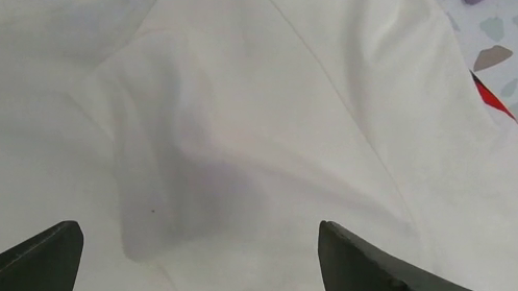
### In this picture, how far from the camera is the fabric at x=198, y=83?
roughly 22.7cm

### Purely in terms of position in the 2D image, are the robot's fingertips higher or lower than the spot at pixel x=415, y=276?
higher

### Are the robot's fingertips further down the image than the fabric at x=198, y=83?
yes

